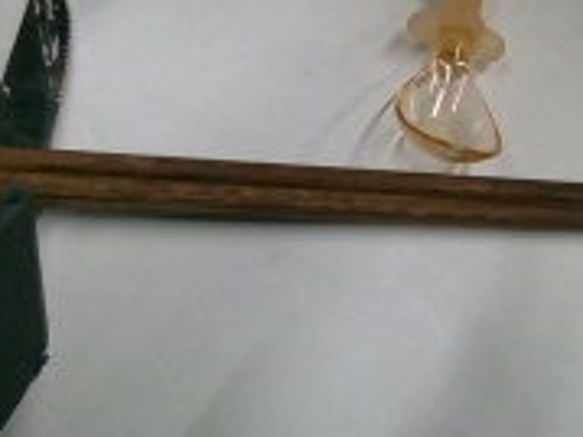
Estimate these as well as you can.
Is the separation between point (x=535, y=151) and the camera under 3 in? True or false?
False.
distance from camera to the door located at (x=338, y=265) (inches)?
The camera can't see the door from here.
Locate the wooden chopsticks and estimate the distance from the camera (inches).
(x=278, y=184), 6.2 in
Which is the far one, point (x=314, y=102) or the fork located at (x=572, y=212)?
No fork in view, so I can't say.
